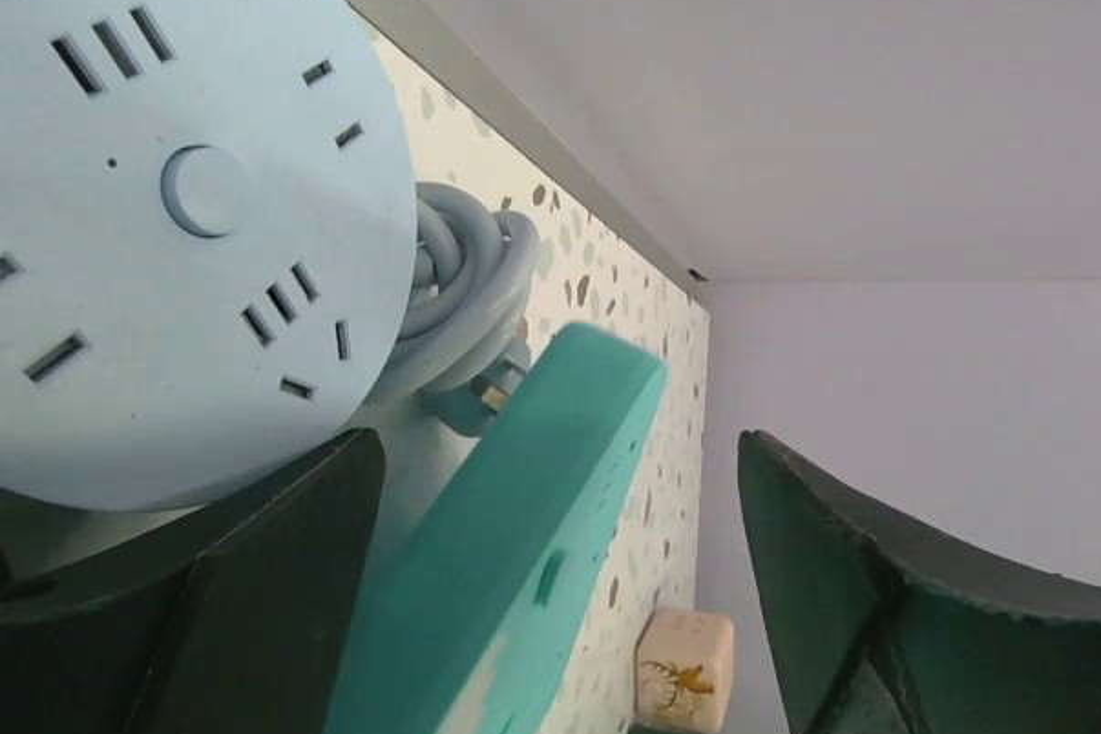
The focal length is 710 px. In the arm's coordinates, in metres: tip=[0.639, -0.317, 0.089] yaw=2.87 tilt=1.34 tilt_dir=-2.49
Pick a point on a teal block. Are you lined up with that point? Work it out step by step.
Teal block: pixel (513, 563)
Where the gripper would land if it went straight down: (420, 439)
Error right in the image ≈ 0.006 m
Error up in the image ≈ -0.026 m
Image right, in the arm's axes = (cos(yaw), sin(yaw)) = (cos(2.87), sin(2.87)) = (-0.963, 0.268)
Image up, in the arm's axes = (-sin(yaw), cos(yaw)) = (-0.268, -0.963)
Move = error right × image right + error up × image up = 0.006 × (-0.963, 0.268) + (-0.026) × (-0.268, -0.963) = (0.001, 0.027) m
New position = tip + move = (0.639, -0.317) + (0.001, 0.027) = (0.640, -0.290) m
Distance to move = √(0.001² + 0.027²) = 0.027 m
Lined up (within 0.02 m)? 0.027 ≥ 0.02, so no
